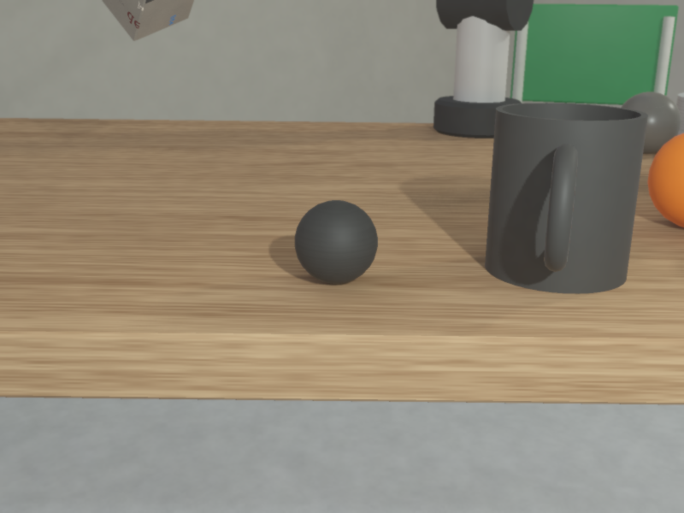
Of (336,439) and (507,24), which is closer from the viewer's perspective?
(507,24)

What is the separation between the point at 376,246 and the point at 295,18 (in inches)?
151.72

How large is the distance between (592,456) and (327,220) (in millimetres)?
1332

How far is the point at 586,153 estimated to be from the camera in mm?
344

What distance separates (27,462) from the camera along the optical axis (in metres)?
1.475

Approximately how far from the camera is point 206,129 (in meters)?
0.839

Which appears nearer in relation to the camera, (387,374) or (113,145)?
(387,374)

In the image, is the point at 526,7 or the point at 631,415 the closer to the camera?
the point at 526,7

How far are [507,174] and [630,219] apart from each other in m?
0.062

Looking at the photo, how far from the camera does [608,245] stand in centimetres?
36.0

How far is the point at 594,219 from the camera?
353mm

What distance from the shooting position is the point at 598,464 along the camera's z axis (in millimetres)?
1493

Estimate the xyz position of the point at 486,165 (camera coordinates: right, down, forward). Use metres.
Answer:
(0.123, -0.078, 0.663)

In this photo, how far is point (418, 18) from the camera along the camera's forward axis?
14.382 ft

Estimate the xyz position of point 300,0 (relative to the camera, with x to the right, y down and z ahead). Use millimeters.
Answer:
(-214, -1320, 3997)

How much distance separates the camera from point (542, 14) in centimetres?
215.0

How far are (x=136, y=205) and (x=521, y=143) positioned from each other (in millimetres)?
272
